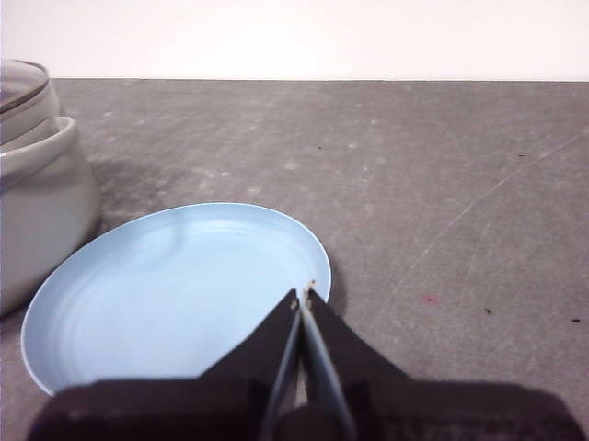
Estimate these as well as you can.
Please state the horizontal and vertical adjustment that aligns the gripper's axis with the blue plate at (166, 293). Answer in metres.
Left 0.100 m and down 0.091 m
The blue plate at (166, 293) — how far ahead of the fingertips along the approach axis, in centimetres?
15.2 cm
